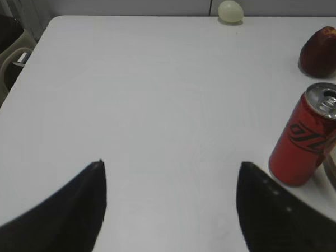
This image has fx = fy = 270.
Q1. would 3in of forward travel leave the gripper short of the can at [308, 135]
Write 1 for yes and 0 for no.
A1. 1

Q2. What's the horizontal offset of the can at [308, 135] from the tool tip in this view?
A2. About 5.8in to the right.

